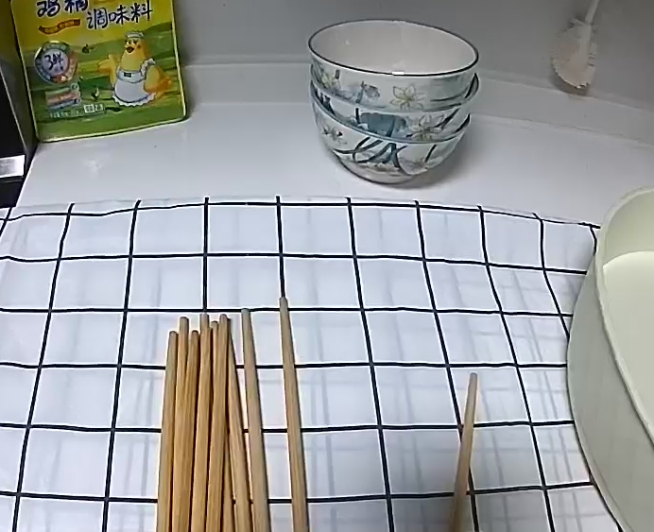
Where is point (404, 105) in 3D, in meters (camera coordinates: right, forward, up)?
(0.053, 0.366, 0.105)

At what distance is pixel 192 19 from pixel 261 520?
15.22 inches

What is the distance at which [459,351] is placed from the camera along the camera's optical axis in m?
0.346

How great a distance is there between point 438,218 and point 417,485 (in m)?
0.188

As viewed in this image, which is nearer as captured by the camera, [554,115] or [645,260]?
[645,260]

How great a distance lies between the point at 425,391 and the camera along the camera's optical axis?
324mm

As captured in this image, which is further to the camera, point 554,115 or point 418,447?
point 554,115

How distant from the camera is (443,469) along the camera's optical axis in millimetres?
294

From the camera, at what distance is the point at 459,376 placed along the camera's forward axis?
0.334 m

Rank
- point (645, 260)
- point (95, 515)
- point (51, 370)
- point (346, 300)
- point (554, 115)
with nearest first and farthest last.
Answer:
point (95, 515), point (51, 370), point (346, 300), point (645, 260), point (554, 115)

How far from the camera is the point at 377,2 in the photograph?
0.456m

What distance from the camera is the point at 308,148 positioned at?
0.464 metres

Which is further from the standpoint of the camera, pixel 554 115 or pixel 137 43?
pixel 554 115

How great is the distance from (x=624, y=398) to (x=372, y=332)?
154mm

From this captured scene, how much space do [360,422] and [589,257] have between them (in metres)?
0.232

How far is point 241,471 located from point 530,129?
17.09 inches

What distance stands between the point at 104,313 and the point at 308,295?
0.411 feet

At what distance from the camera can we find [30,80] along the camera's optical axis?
416 millimetres

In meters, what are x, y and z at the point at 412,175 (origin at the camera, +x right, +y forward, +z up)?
(0.064, 0.424, 0.068)

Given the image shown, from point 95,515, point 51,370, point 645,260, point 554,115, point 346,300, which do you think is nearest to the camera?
point 95,515

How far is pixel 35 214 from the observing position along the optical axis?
14.41 inches

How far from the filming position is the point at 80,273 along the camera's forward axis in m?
0.342

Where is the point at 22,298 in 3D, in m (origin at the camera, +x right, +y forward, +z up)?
(-0.188, 0.324, -0.015)
